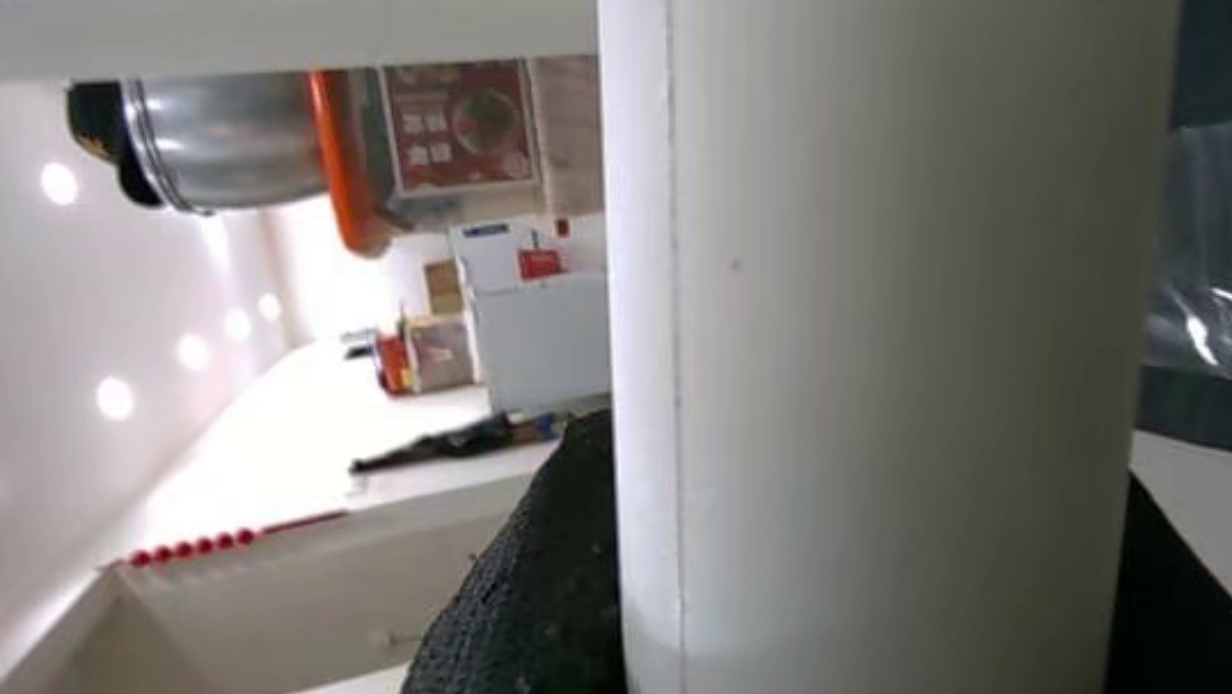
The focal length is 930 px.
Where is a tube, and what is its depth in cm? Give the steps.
Pixel: (894, 326)
Opposite edges: (612, 348), (1136, 348)
Apparent span = 1136 - 612 = 524 px
Physical span ≈ 3.3 cm
Distance = focal length * physical span / apparent span = 930 * 3.3 / 524 = 5.9 cm
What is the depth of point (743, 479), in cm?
5.5
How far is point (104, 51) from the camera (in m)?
0.320
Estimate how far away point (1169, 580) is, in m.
0.067
